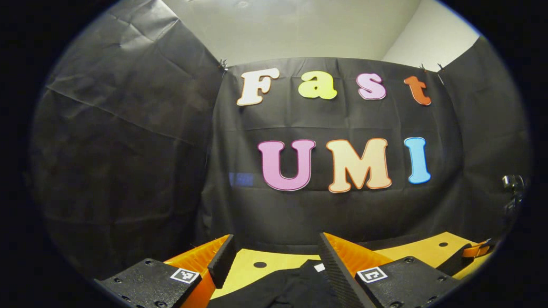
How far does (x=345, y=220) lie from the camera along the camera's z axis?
712 mm

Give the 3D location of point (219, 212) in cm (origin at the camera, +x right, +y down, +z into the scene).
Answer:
(-32.1, 38.4, 88.5)

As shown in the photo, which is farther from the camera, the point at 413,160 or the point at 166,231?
the point at 413,160

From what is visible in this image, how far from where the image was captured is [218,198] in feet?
3.00

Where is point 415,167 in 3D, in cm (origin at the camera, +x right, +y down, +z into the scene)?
(74.8, 8.3, 65.0)

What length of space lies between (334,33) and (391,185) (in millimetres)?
2062

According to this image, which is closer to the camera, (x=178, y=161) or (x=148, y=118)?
(x=148, y=118)

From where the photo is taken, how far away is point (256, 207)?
33.33 inches

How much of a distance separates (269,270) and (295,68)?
4.070ft

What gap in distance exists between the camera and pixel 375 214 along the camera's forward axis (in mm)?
676

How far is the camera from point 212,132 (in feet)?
3.34

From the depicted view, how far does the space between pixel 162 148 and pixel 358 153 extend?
2.972 feet

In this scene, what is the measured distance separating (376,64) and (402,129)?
0.53 meters

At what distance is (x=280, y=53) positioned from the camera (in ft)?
6.66

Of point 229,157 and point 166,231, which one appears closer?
point 166,231

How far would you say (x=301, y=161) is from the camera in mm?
833

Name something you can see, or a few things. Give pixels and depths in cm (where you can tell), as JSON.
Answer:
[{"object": "table", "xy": [247, 271], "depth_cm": 44.1}, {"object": "garment", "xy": [289, 300]}]

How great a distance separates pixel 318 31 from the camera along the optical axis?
1.47 meters
